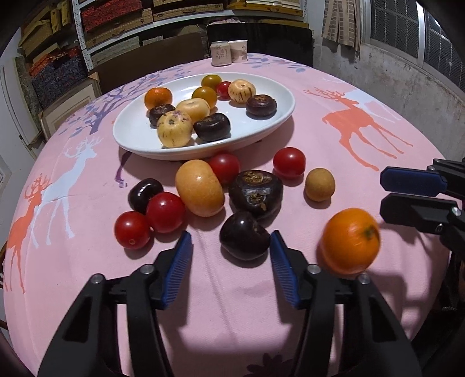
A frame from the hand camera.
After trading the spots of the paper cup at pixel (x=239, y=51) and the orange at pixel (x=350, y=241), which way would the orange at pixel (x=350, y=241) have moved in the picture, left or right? left
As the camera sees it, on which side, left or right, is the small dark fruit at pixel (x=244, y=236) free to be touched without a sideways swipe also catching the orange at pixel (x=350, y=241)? left
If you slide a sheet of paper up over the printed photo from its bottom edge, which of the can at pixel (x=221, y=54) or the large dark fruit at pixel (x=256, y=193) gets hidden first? the large dark fruit
